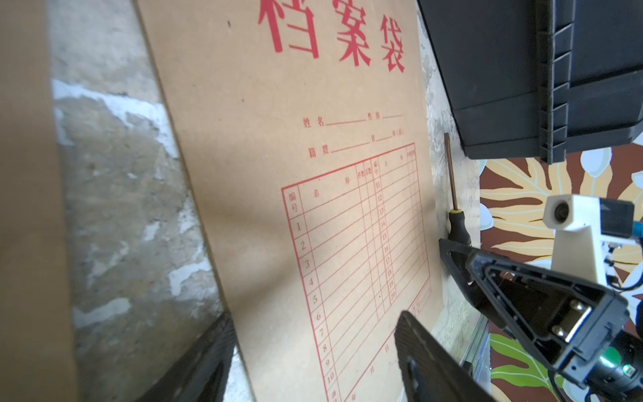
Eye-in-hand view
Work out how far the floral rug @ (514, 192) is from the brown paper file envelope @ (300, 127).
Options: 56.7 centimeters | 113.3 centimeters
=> 56.7 centimeters
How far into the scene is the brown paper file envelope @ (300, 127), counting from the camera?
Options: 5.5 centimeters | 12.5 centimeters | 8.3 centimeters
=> 12.5 centimeters
